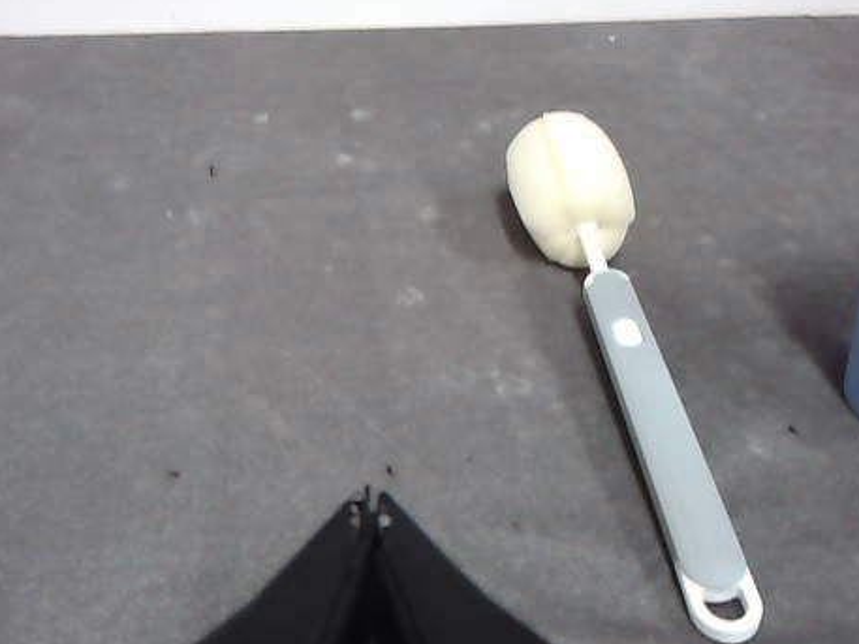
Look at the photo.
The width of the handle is 19 mm.
